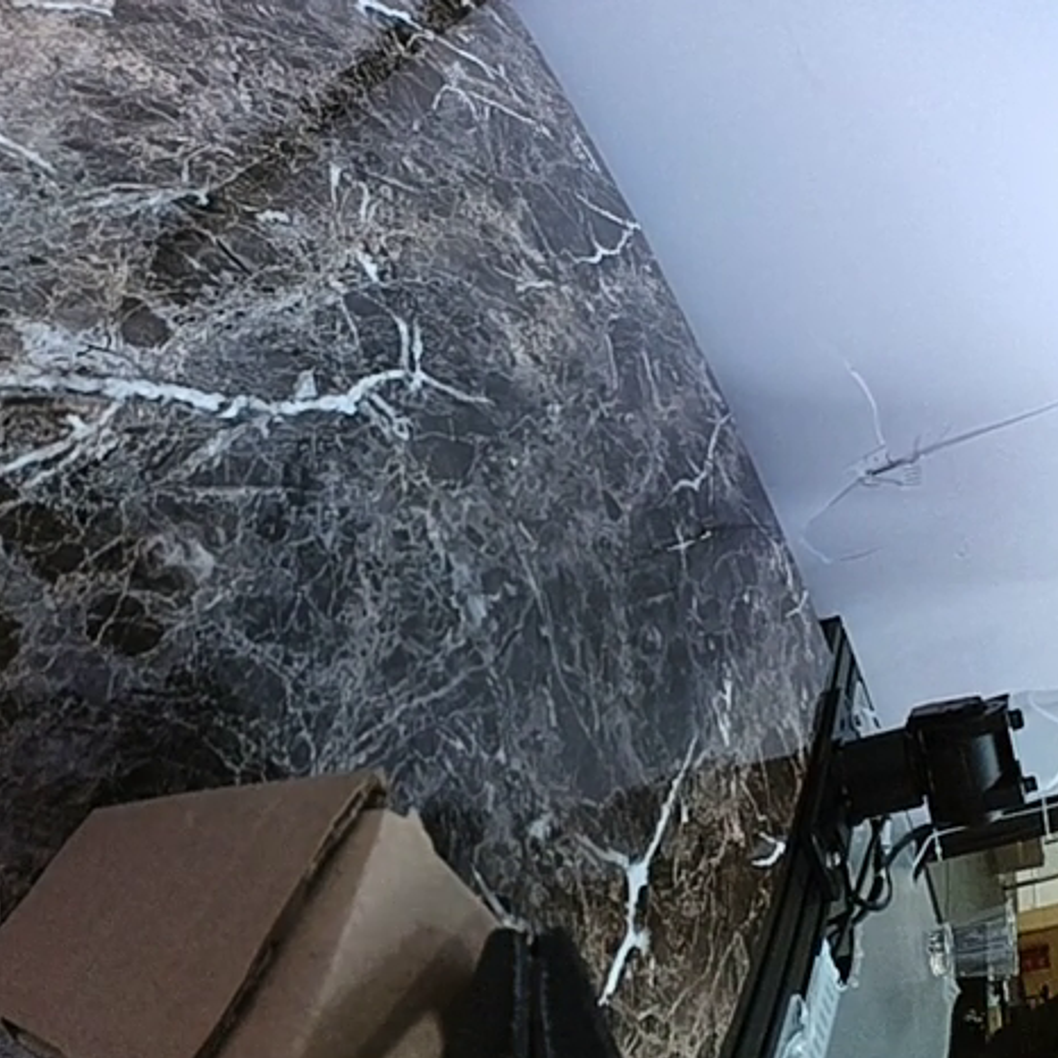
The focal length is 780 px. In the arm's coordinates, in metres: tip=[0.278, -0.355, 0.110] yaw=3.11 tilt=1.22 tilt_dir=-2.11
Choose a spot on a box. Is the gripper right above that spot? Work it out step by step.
Box: pixel (280, 936)
Where the gripper would land: (174, 942)
Gap right in the image ≈ -0.028 m (measured parallel to the ground, though from here the point appears right of the landing spot)
Gap up in the image ≈ 0.001 m
Image right, in the arm's axes = (cos(yaw), sin(yaw)) = (cos(3.11), sin(3.11)) = (-1.000, 0.032)
Image up, in the arm's axes = (-sin(yaw), cos(yaw)) = (-0.032, -1.000)
Move = gap right · image right + gap up · image up = -0.028 · (-1.000, 0.032) + 0.001 · (-0.032, -1.000) = (0.028, -0.002) m
Target = tip + move = (0.278, -0.355) + (0.028, -0.002) = (0.306, -0.357) m
Length of the move = √(0.028² + (-0.002)²) = 0.028 m
Lined up (within 0.02 m)? 0.028 ≥ 0.02, so no
